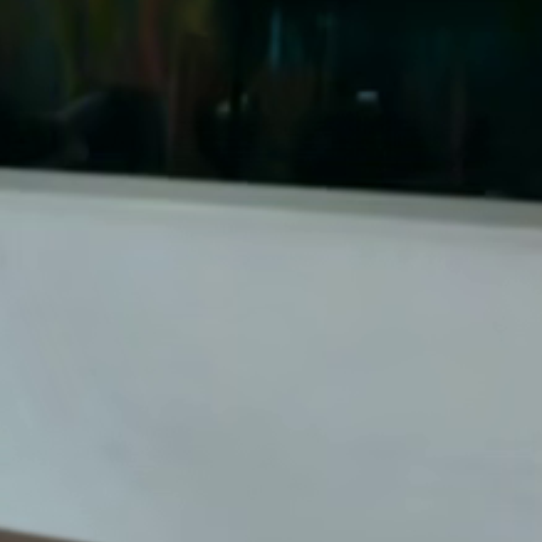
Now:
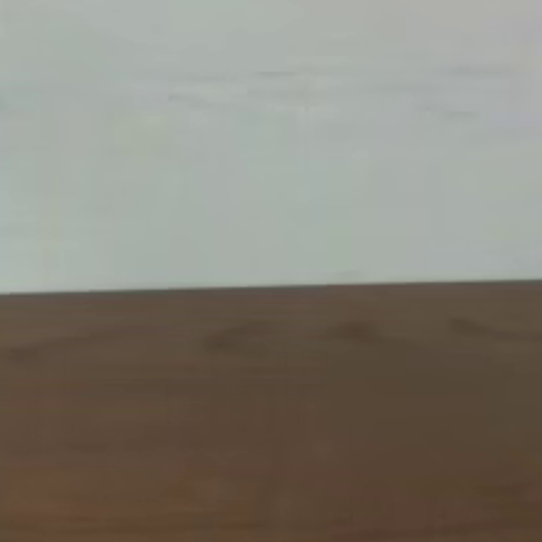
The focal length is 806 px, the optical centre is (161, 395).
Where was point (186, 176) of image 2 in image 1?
[312, 501]
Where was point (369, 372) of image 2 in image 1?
out of view
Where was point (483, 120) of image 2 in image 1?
out of view
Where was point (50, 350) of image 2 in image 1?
out of view
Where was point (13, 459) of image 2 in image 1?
out of view
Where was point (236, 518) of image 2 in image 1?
out of view
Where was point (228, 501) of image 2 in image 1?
out of view
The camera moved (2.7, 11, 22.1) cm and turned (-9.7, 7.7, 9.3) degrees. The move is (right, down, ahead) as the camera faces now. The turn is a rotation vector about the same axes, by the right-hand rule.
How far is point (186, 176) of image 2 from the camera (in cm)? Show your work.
Same point in image 1: (312, 501)
Lens distortion: small
Without the rotation = (312, 501) rotated by (9.7, -7.7, -9.3) degrees = (205, 347)
Shift in y = 347 − 176 = 171 px
Pixels from centre = 347 − 395 = -48 px
Depth = (focal length × move down − pixels from centre × move ahead) / shift = (806 × 11 − (-48) × 22.1) / 171 = (8866 − (-1060.8)) / 171 = 9926.8 / 171 = 58.1 cm
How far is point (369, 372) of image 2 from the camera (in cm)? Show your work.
Same point in image 1: out of view, so can't triangulate
Depth ≈ 49.1 cm
